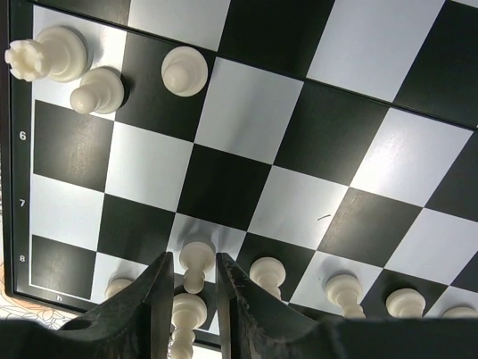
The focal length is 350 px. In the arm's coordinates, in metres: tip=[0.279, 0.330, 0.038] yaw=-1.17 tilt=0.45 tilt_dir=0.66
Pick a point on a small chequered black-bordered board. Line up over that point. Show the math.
Small chequered black-bordered board: pixel (322, 155)
Spot straight below the gripper: (192, 263)
Error right in the picture ≈ 0.049 m
Error up in the picture ≈ 0.046 m
Picture right, in the arm's axes = (cos(yaw), sin(yaw)) = (cos(-1.17), sin(-1.17)) = (0.390, -0.921)
Picture up, in the arm's axes = (-sin(yaw), cos(yaw)) = (0.921, 0.390)
Move = error right × picture right + error up × picture up = 0.049 × (0.390, -0.921) + 0.046 × (0.921, 0.390) = (0.061, -0.027) m
Goal = tip + move = (0.279, 0.330) + (0.061, -0.027) = (0.340, 0.303) m
Distance to move = √(0.061² + (-0.027)²) = 0.067 m
Lined up already (within 0.02 m)? 0.067 ≥ 0.02, so no
